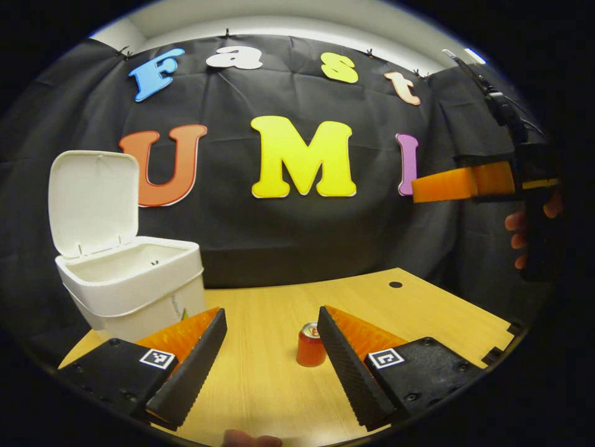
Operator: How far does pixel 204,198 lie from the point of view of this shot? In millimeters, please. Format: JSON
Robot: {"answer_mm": 561}
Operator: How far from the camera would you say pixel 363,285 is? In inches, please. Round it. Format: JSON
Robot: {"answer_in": 27}
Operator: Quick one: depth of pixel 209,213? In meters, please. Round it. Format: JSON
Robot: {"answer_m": 0.57}
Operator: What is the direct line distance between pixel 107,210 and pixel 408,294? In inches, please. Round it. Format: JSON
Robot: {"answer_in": 35}
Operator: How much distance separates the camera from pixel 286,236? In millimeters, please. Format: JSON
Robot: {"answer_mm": 641}
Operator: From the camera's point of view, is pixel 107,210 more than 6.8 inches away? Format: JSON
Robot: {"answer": true}
